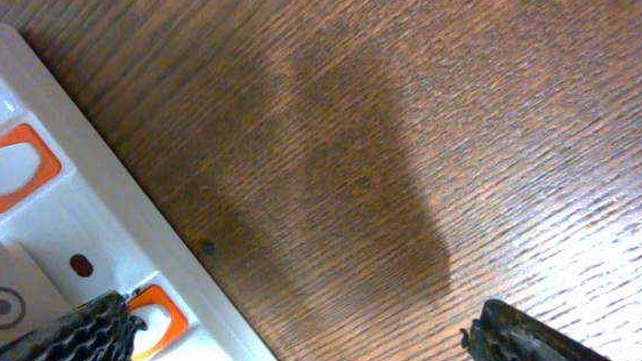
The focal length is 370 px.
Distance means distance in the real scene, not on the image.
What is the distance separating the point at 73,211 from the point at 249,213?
0.048 m

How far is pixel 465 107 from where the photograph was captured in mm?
99

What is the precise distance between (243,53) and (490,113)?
2.70 inches

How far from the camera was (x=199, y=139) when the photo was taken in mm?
110

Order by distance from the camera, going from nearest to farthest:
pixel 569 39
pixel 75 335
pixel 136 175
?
1. pixel 75 335
2. pixel 569 39
3. pixel 136 175

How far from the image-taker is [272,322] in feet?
0.398

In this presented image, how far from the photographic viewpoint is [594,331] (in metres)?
0.109

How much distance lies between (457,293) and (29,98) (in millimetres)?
132

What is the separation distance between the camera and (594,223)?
0.334 ft

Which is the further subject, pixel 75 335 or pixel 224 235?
pixel 224 235

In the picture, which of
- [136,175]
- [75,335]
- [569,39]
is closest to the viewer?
[75,335]

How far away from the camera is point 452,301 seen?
0.367ft

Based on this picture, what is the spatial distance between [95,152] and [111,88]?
0.021 m

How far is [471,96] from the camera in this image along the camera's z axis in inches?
3.87

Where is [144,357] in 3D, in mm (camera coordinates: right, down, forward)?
(-48, 48, 98)

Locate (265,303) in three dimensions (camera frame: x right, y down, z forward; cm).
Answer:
(-1.8, 4.0, 12.0)

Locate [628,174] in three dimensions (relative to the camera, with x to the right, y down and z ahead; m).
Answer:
(0.079, -0.002, 0.098)

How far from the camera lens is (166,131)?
0.111m

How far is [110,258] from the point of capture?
96 millimetres

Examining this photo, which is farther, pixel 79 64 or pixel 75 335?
pixel 79 64

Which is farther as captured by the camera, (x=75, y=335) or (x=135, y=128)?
(x=135, y=128)

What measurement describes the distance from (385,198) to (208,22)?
0.071 meters

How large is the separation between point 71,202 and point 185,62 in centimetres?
5.0
